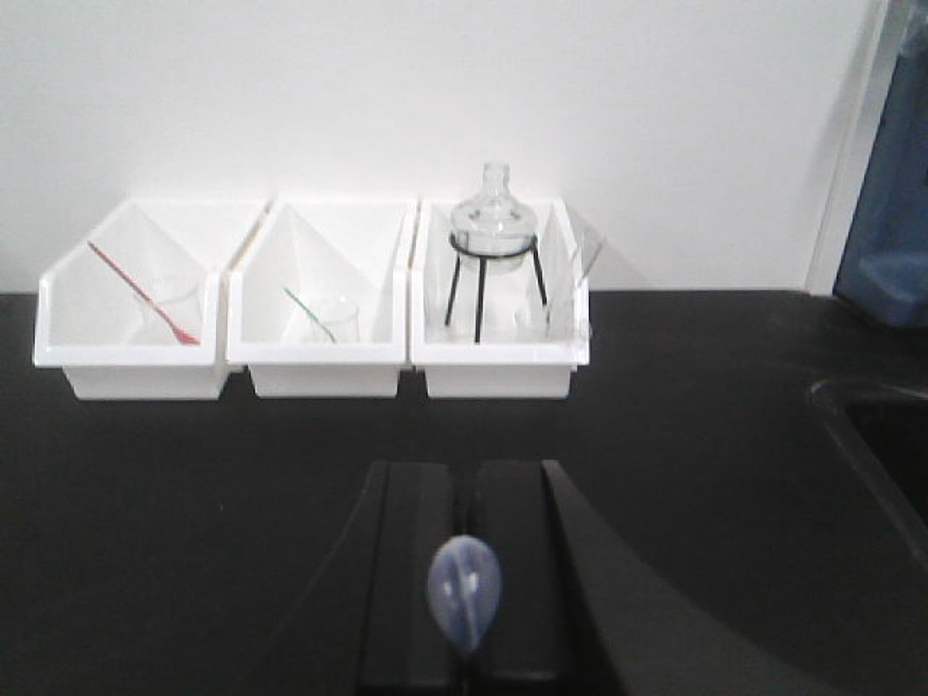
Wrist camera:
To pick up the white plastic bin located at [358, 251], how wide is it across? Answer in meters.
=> Roughly 0.15 metres.
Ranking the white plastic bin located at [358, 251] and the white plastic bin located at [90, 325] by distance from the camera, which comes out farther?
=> The white plastic bin located at [358, 251].
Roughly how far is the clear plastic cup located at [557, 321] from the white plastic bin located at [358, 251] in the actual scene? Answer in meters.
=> Roughly 0.25 metres.
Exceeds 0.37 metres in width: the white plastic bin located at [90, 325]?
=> No.
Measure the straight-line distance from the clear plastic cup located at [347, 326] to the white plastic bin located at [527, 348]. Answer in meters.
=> Roughly 0.18 metres.
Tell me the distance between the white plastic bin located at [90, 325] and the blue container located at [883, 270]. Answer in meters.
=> Roughly 0.79 metres.
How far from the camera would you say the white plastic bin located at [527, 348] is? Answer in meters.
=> Roughly 0.61 metres.
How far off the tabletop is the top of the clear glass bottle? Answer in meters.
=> Roughly 0.18 metres.
